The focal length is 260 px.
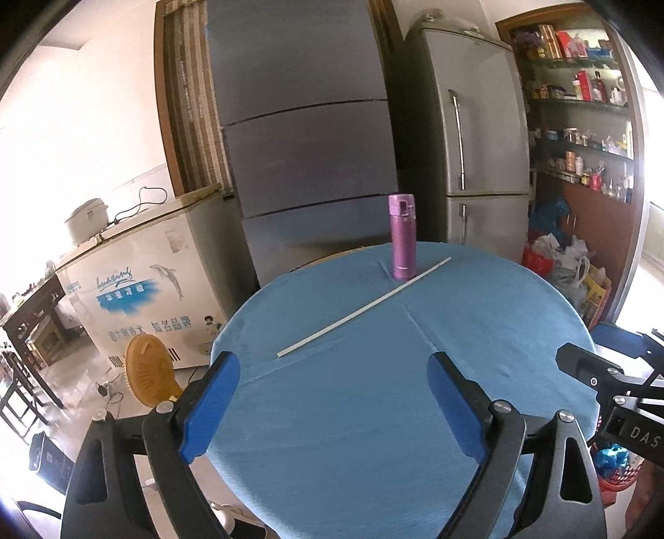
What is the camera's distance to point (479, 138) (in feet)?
2.558

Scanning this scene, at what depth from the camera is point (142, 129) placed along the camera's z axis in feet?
3.410

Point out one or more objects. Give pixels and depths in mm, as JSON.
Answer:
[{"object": "long thin white stick", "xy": [364, 306], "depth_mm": 571}, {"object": "purple flask", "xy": [401, 243], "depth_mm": 600}, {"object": "round table", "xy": [477, 332], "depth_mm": 433}]

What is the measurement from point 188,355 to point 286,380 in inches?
40.59

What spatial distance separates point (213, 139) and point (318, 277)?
4.065ft

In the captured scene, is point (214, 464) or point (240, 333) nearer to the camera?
point (214, 464)

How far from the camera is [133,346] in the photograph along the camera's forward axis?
0.802 meters

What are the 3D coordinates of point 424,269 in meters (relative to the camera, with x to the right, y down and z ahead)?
(0.255, -0.041, 0.674)

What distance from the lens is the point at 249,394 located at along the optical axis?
0.393 meters

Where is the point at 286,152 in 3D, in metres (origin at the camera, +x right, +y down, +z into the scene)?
(-0.150, -0.428, 0.739)

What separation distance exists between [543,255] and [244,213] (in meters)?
1.451

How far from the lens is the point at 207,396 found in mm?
78

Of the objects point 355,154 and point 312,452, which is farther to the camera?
point 355,154

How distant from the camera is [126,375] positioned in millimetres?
727

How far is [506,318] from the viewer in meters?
0.444

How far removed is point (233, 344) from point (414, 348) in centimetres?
37.5

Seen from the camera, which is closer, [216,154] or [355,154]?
[355,154]

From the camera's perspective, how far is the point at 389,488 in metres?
0.229
